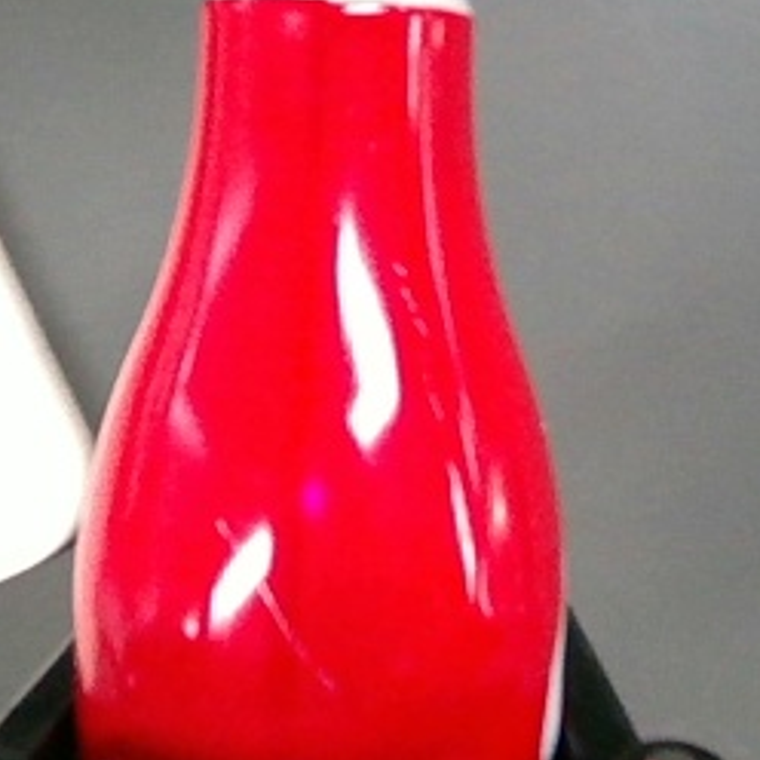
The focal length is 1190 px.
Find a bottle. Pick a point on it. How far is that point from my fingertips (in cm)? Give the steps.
Where the fingertips would meet: pixel (316, 658), depth ≈ 15.5 cm
Bottle: pixel (326, 620), depth ≈ 10.3 cm
Forward = object depth - fingertip depth = 10.3 - 15.5 = -5.2 cm
Right of the fingertips ≈ 0.4 cm
Down from the fingertips ≈ -2.1 cm
Straight-line distance = sqrt(forward^2 + right^2 + down^2) = sqrt((-5.2)^2 + 0.4^2 + (-2.1)^2) = 5.6 cm
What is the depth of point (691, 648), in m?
0.429
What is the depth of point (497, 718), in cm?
11.0
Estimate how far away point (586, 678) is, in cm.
12.6
